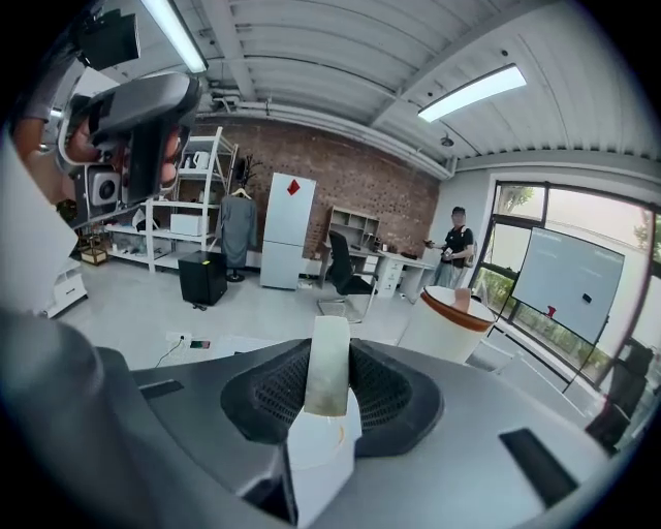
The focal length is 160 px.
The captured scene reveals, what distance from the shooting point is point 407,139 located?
2.24 meters

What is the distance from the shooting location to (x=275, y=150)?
2059 mm

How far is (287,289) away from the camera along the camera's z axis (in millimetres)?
2270

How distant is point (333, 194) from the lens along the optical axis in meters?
2.48

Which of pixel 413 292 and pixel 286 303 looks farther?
pixel 413 292

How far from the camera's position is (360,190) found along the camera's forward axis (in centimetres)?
254.6

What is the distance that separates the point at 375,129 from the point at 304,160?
1.39 meters

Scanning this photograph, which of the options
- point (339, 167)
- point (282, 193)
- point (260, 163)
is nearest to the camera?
point (282, 193)

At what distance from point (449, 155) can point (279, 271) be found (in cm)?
372.6

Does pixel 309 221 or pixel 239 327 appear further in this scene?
pixel 309 221

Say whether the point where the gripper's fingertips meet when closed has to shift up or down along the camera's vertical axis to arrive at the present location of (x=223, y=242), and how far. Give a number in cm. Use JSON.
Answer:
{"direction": "up", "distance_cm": 36.8}

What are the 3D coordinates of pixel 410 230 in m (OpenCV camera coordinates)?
(1.614, -0.719, 2.979)

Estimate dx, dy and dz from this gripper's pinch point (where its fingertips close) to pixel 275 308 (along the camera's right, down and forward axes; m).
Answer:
(-0.672, 0.458, 1.678)

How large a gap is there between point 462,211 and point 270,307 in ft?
9.36

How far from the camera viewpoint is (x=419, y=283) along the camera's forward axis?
2891mm

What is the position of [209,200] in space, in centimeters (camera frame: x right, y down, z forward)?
(-162.4, -86.1, 167.4)

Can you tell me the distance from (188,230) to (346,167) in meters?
2.55

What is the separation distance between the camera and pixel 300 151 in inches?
84.36

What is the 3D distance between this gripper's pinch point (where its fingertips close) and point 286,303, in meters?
1.97

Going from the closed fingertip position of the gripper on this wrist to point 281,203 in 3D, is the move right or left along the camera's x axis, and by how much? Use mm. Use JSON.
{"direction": "left", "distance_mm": 613}

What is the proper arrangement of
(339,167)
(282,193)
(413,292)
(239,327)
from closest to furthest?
1. (239,327)
2. (282,193)
3. (339,167)
4. (413,292)

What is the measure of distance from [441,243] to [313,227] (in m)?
2.56

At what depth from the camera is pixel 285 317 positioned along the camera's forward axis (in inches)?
66.33

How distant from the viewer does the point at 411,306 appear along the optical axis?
8.339 ft

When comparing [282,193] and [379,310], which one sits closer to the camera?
[282,193]

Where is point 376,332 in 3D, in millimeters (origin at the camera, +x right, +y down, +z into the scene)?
(525, 781, 1727)

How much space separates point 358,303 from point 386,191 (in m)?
2.05
